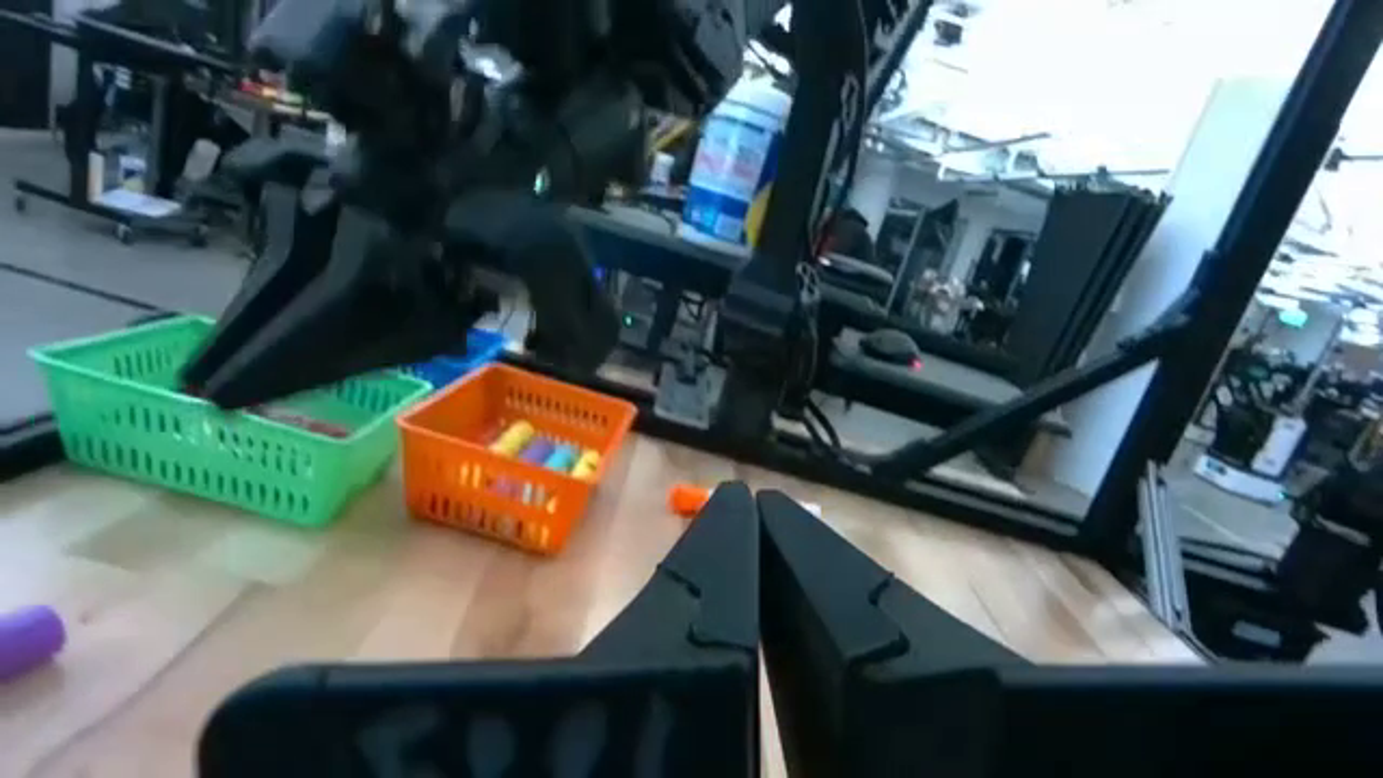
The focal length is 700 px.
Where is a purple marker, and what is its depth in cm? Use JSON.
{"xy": [35, 627], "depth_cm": 23.0}
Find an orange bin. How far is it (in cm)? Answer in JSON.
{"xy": [478, 489], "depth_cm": 37.3}
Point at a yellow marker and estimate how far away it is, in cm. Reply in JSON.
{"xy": [515, 435], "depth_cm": 47.4}
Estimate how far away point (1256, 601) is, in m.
0.66
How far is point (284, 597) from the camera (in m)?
0.30
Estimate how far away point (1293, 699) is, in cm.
3.6
